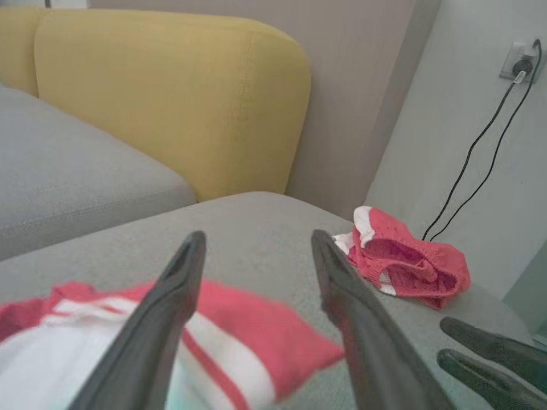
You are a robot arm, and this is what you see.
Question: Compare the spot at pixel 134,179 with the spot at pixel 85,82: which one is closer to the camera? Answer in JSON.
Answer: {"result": "spot at pixel 134,179"}

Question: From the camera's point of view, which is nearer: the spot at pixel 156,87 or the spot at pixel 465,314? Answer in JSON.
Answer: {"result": "spot at pixel 465,314"}

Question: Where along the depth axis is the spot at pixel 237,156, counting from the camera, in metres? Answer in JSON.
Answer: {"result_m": 0.640}

